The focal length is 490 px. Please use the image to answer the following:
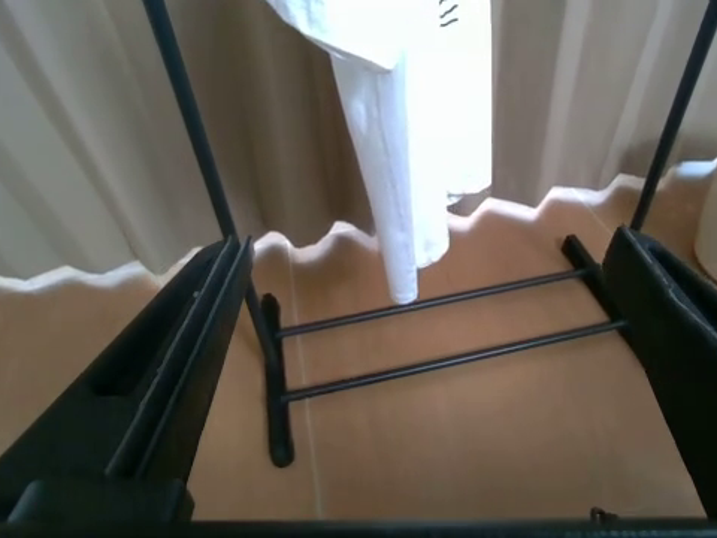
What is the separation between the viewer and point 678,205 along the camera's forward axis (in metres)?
1.283

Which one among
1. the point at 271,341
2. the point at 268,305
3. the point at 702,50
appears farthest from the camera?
the point at 268,305

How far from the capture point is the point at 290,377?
3.304 feet

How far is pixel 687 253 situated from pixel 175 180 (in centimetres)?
121.9

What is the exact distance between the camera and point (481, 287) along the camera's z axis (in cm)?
113.0

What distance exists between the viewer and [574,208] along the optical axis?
1.313 m

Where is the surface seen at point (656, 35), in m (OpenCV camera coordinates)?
(0.663, -0.521, 1.043)

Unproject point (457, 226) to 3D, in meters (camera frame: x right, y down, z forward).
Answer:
(0.266, -0.115, 1.298)

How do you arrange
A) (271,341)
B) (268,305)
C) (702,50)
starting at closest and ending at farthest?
(702,50) < (271,341) < (268,305)

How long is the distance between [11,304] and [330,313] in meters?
0.809

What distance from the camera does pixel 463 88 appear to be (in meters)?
0.726

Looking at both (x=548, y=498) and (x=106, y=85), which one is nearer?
(x=548, y=498)

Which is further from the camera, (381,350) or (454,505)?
(381,350)

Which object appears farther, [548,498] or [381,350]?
[381,350]

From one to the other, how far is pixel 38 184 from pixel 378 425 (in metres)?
0.880

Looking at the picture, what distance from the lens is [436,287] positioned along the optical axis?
114.3 centimetres

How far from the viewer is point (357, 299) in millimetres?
1138

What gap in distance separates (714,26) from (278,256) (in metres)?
0.959

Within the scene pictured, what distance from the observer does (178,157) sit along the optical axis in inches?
42.94

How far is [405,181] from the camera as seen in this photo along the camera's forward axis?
1.861 ft

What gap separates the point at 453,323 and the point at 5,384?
0.954 metres

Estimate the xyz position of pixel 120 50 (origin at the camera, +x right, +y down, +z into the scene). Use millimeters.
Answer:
(-438, -405, 930)

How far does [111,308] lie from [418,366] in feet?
2.491
